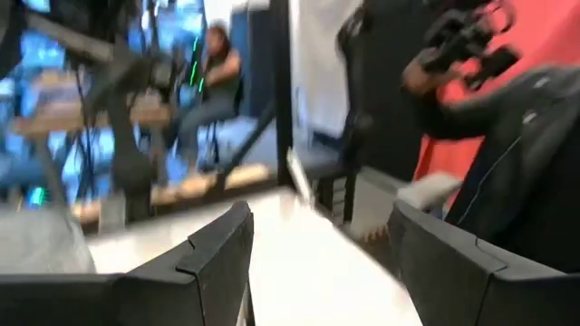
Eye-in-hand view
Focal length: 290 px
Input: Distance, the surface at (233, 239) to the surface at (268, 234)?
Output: 0.55 metres
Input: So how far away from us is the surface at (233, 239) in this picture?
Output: 0.08 metres
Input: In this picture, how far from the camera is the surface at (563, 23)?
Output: 1.29 metres
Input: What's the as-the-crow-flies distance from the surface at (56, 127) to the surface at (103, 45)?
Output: 1.63 metres
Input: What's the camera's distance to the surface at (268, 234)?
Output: 0.62 metres
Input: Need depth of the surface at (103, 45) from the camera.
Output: 0.29 metres
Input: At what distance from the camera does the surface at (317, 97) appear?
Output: 3.25 metres
